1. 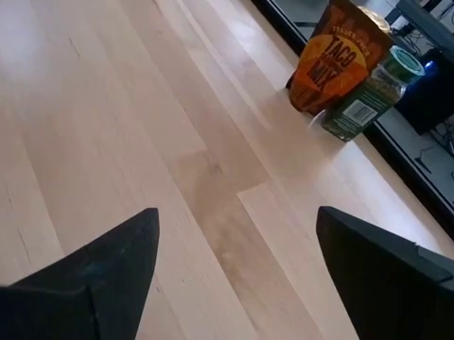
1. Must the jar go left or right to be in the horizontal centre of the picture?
left
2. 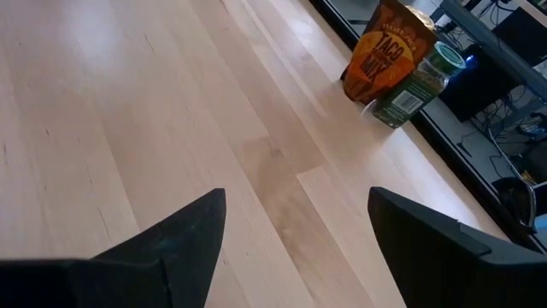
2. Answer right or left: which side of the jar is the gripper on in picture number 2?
left
